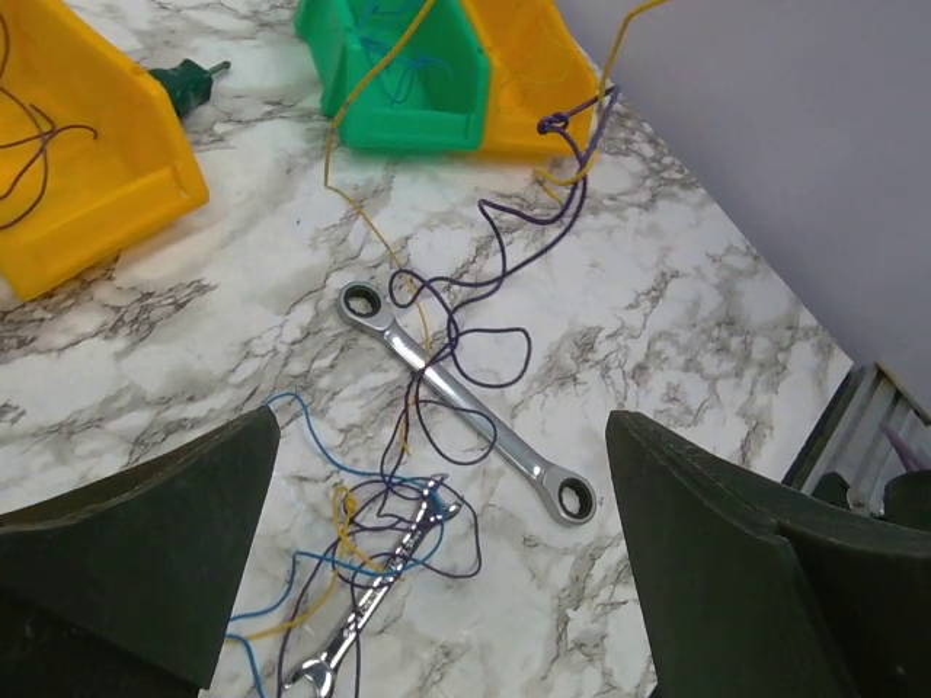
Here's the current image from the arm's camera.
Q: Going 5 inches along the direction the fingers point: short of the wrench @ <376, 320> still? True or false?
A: true
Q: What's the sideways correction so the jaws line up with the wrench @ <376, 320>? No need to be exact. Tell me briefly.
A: For the wrench @ <376, 320>: 2 inches left.
